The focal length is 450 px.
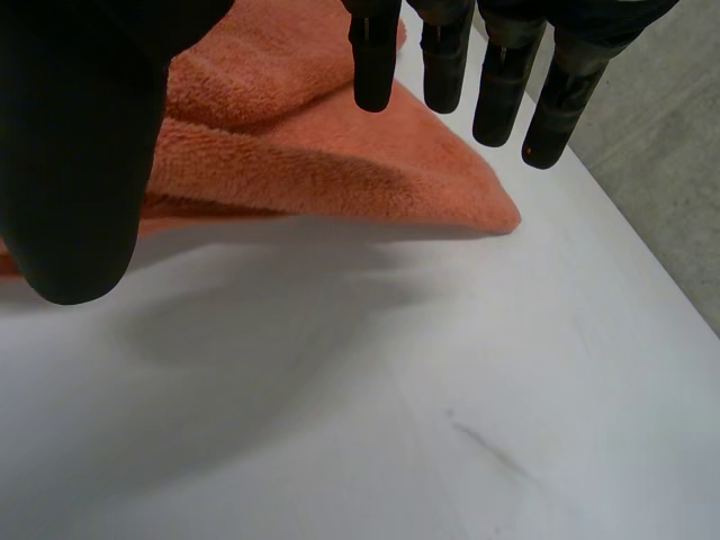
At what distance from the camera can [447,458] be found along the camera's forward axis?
184 mm

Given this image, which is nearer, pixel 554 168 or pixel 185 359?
pixel 185 359

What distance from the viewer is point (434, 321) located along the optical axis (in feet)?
0.757

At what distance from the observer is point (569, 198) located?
0.491 metres

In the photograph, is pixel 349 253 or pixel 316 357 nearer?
pixel 316 357

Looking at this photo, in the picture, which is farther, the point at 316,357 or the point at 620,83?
the point at 620,83

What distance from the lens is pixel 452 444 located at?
0.191 meters

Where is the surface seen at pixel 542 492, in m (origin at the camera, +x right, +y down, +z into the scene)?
(0.087, 0.105, 0.205)

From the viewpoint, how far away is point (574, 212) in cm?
47.1

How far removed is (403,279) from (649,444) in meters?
0.204

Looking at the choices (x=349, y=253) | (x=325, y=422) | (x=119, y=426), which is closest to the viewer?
(x=119, y=426)

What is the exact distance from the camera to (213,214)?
0.186 meters

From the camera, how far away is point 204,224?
0.182 meters

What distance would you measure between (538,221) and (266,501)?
1.108 feet

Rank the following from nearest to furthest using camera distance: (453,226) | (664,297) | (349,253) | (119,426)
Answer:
(119,426), (349,253), (453,226), (664,297)

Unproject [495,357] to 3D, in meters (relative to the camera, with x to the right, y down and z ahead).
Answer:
(0.077, 0.050, 0.243)

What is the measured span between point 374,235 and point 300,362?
0.095m

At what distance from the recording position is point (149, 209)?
0.544 ft

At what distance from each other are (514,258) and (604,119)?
42.4cm

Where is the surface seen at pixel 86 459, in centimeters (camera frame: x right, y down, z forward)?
(-7.1, 5.1, 11.5)

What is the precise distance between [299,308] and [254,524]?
0.081m

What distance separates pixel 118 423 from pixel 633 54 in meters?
0.715

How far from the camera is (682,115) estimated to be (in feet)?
1.812
